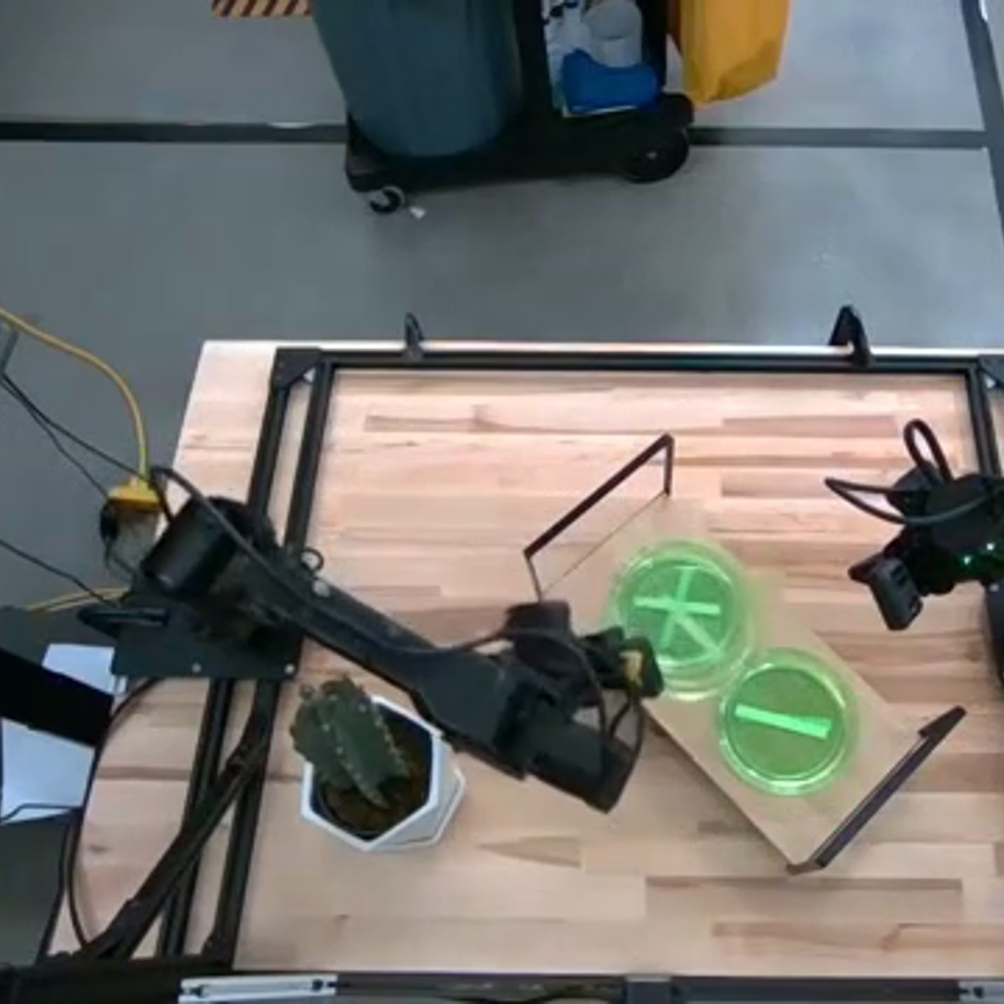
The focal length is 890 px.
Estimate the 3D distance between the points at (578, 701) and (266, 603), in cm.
29.1
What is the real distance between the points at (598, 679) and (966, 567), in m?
0.34
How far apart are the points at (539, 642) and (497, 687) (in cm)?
11.3
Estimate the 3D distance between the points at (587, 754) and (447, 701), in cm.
11.7
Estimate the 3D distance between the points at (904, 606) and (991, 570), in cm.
8.2
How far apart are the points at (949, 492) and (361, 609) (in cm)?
46.2
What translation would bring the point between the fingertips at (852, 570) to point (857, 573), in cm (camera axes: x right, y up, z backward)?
0.3, -0.2, 1.2
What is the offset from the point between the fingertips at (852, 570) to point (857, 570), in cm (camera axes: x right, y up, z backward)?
0.2, 0.1, 1.4
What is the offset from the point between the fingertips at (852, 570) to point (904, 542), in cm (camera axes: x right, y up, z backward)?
3.9, 2.9, 4.2
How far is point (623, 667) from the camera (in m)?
0.79
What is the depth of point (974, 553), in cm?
75.3
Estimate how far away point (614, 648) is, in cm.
79.7
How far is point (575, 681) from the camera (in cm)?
80.2
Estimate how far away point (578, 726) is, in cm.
73.5
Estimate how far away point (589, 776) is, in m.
0.70
